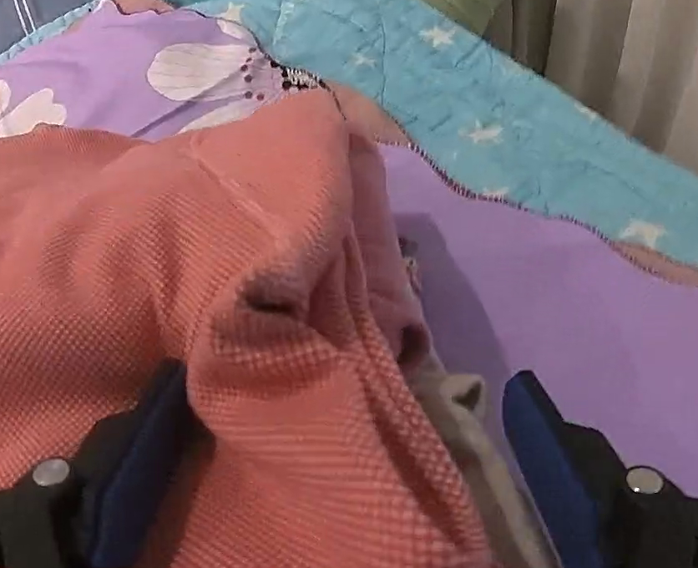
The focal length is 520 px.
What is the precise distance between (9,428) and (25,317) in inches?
1.03

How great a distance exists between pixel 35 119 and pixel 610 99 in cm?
68.4

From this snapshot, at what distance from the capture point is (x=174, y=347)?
10.8cm

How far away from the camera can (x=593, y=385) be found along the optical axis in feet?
0.47

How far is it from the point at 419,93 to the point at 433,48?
0.06 m

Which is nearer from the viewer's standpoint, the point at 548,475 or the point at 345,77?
the point at 548,475

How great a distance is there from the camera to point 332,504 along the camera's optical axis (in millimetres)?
76

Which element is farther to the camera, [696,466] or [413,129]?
[413,129]

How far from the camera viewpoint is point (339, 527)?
2.88 inches

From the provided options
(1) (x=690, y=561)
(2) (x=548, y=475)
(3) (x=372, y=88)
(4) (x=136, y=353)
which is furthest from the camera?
(3) (x=372, y=88)

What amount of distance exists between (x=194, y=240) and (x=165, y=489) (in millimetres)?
55

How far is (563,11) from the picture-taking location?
566 mm

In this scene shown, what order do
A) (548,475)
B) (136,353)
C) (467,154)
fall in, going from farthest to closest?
(467,154), (136,353), (548,475)

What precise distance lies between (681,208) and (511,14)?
1.544 feet

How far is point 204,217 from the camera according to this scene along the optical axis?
0.376 ft

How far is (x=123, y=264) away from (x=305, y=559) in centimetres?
7.7

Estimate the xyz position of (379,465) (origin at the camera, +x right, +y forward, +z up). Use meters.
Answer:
(0.005, 0.076, -0.028)

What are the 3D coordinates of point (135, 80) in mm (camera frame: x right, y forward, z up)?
(-165, 347, 153)

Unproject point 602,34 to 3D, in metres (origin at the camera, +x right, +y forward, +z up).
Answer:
(0.333, 0.553, 0.319)

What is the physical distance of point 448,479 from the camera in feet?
0.25

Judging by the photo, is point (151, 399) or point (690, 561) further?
point (151, 399)

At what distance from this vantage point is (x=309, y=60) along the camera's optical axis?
355 mm

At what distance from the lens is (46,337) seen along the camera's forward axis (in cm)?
9.9
